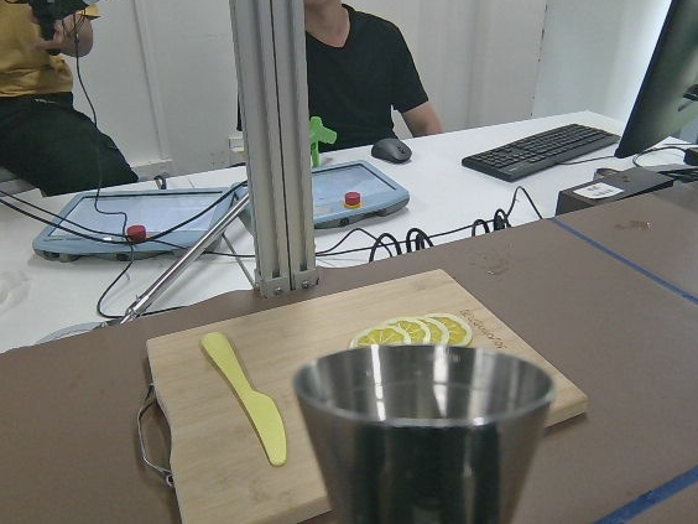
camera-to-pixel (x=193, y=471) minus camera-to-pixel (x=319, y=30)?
-102.7 cm.

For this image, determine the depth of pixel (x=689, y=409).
48.3 cm.

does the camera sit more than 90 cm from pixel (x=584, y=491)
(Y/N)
N.

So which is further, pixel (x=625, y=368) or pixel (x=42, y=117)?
Pixel (x=42, y=117).

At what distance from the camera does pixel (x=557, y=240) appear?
75.6 cm.

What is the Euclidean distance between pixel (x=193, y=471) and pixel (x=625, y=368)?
39.1 cm.

